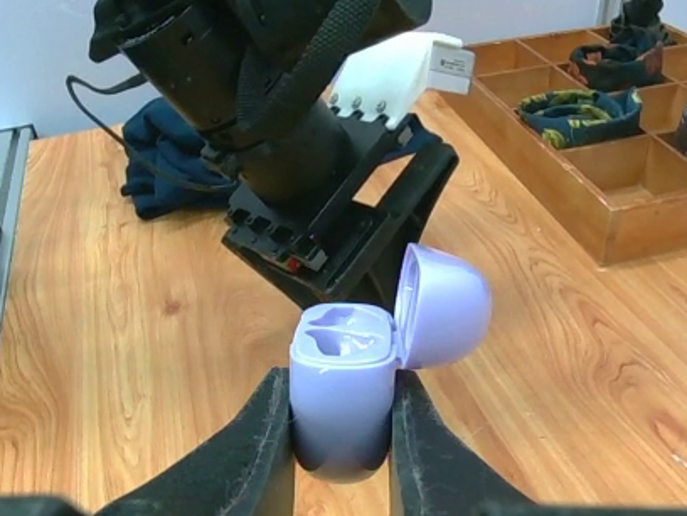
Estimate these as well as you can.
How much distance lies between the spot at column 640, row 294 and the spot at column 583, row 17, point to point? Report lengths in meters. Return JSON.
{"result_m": 0.552}
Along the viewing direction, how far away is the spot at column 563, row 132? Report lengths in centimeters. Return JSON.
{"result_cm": 51.2}
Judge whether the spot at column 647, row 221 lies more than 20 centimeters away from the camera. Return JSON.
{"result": true}
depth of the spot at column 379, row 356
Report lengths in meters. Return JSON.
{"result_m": 0.119}
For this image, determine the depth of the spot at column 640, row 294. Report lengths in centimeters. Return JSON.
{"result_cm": 43.3}
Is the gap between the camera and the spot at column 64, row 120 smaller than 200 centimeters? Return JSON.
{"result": true}
